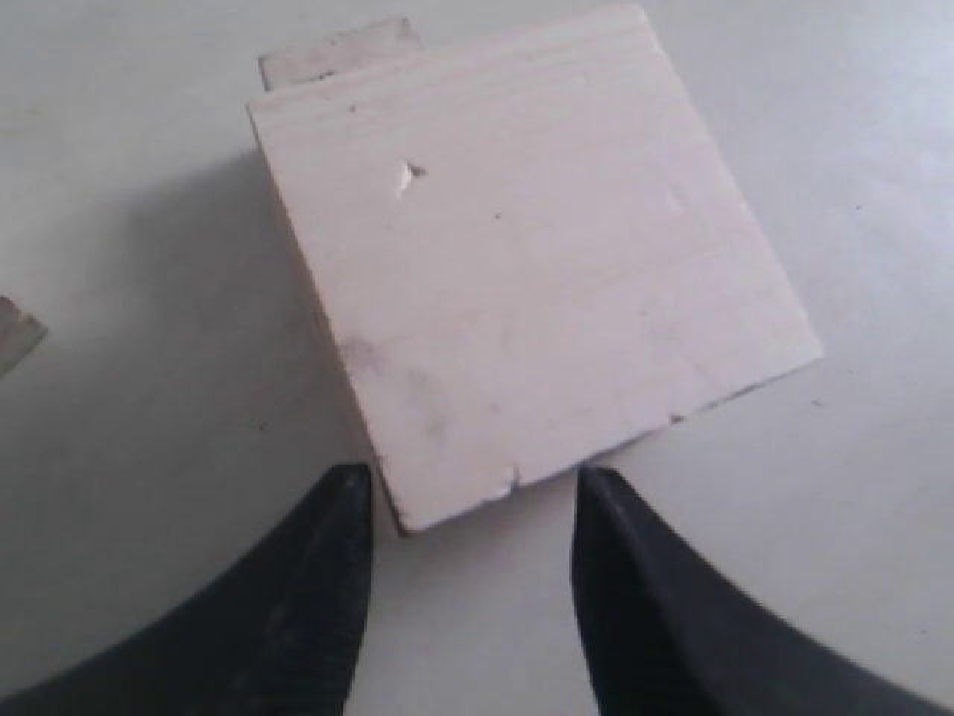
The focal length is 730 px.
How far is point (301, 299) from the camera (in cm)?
20.0
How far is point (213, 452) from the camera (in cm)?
18.5
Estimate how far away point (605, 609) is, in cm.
9.9
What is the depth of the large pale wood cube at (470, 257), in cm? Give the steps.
Physical size ≈ 8.2 cm
Opposite edges: (319, 323), (718, 152)
Size in the image = sqrt((718 - 319)^2 + (323 - 152)^2) = 434 px
Distance from the camera = focal length * physical size / size in the image = 730 * 8.2 / 434 = 13.8 cm
